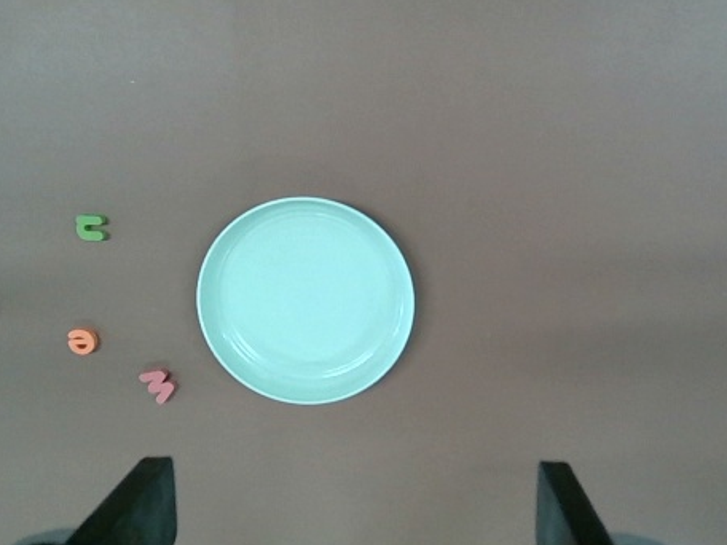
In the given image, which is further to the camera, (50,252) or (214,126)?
(50,252)

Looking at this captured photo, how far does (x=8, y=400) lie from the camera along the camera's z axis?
0.643m

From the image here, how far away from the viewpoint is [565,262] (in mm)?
572

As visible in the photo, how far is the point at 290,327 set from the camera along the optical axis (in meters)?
0.601

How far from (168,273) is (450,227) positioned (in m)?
0.271

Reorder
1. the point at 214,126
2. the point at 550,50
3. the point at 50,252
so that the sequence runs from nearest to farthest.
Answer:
the point at 550,50 → the point at 214,126 → the point at 50,252

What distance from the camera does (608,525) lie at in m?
0.639

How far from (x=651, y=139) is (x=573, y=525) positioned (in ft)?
1.656

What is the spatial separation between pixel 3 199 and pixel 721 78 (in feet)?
2.181

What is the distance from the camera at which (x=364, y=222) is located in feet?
1.812

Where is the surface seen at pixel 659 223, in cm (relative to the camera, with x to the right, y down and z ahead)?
(27.6, -4.5, 55.7)

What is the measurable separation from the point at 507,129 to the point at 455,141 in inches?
1.90

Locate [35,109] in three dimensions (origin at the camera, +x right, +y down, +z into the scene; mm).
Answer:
(-295, -148, 567)

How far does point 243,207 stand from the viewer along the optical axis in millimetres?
579

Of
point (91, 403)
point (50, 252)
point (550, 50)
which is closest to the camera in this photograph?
point (550, 50)

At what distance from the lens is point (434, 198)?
1.854 feet

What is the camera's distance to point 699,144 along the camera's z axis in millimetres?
537

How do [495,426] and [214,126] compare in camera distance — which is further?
[495,426]

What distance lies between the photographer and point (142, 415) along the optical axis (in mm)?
639

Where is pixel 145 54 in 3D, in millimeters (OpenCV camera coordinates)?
(-192, -192, 548)

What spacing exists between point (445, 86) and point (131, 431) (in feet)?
1.508

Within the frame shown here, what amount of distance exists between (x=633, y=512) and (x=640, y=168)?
1.177ft
